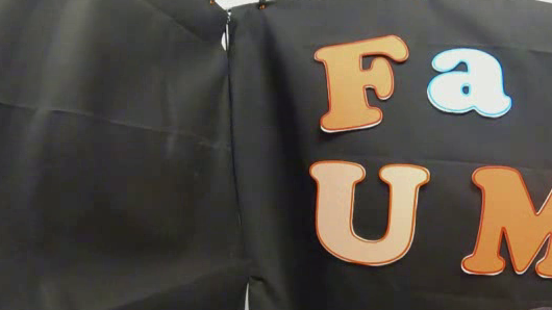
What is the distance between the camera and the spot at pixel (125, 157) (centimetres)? 59.2 centimetres.
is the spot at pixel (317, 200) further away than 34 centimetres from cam Yes.
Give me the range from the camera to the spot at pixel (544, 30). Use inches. 26.1 inches.
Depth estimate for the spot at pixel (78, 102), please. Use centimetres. 51.2 centimetres.
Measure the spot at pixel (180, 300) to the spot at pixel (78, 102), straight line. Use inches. 19.4 inches.
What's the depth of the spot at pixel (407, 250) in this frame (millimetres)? 715 millimetres.
